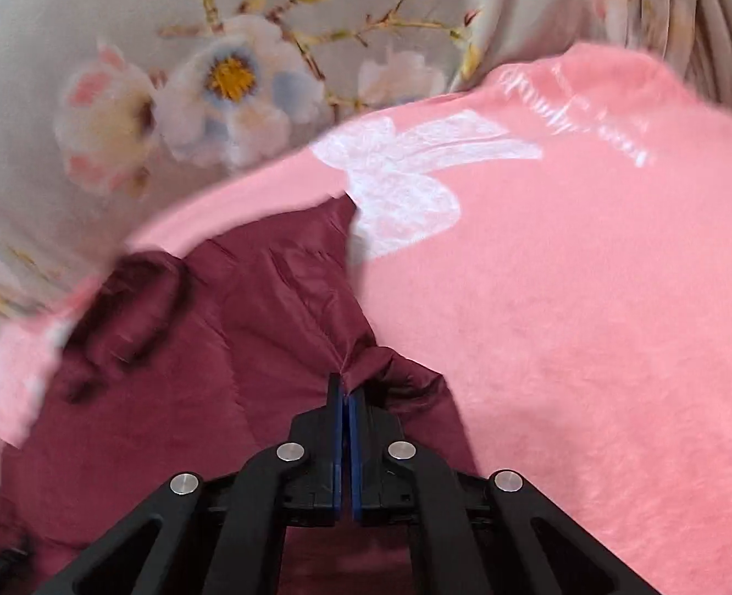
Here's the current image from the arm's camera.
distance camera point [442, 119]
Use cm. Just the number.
37.9
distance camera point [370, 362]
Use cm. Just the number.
14.8
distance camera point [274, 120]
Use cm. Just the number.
40.0
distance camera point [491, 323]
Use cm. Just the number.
17.4
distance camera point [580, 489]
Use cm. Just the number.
10.1
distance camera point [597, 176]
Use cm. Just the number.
21.9
